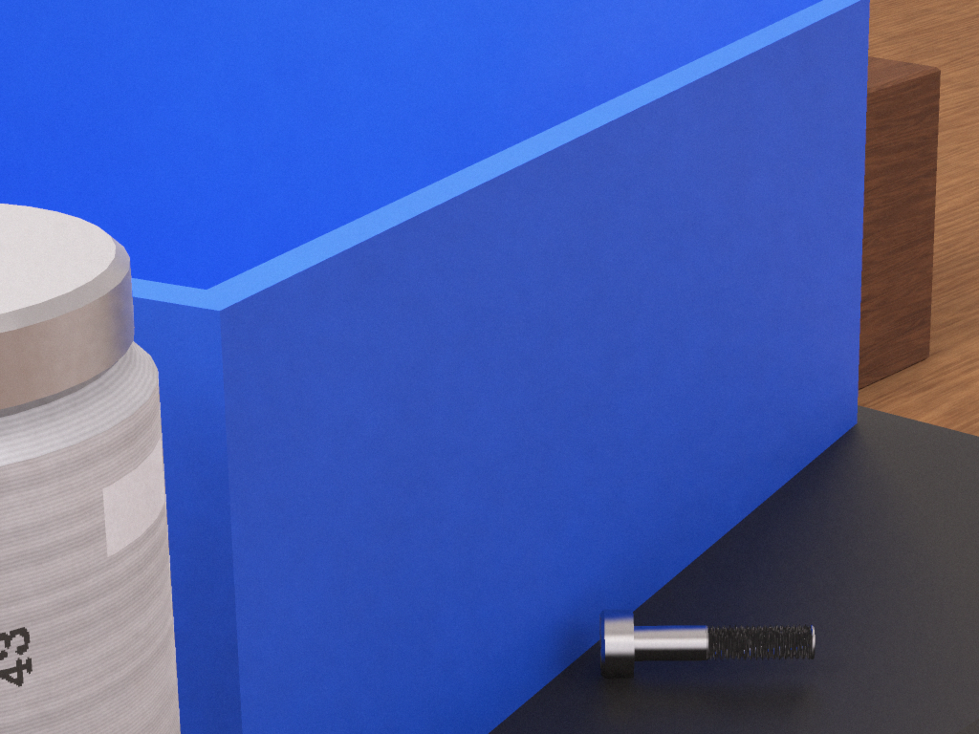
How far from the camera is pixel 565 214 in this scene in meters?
0.552

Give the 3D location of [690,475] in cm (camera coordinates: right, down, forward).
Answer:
(4.8, 2.6, 63.1)

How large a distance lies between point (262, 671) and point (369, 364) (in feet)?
0.200

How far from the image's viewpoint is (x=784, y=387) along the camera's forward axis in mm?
677

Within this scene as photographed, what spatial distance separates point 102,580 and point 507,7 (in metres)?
0.383

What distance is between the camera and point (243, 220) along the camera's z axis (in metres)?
0.802

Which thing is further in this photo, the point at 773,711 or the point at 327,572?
the point at 773,711

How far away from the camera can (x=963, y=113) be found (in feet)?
14.121

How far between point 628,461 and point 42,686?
243 millimetres

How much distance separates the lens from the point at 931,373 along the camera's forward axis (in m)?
3.094

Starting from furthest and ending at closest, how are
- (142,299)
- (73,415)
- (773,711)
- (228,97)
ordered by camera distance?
1. (228,97)
2. (773,711)
3. (142,299)
4. (73,415)

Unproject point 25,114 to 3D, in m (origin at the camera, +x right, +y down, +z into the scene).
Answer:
(-0.147, -0.080, 0.831)

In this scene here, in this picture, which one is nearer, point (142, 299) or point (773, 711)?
point (142, 299)

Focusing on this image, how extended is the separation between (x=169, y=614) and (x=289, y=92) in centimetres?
39.3

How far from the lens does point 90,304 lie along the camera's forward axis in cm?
37.3

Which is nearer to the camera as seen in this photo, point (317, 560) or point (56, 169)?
point (317, 560)

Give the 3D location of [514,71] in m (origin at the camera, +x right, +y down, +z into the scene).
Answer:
(0.007, -0.083, 0.739)

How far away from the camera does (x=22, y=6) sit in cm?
81.9

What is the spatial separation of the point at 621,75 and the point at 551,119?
27mm

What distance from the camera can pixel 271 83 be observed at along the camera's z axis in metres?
0.781

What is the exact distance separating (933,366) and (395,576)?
2.663 metres

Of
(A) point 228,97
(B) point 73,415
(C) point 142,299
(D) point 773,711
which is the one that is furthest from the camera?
(A) point 228,97

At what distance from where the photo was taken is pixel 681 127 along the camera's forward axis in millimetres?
597
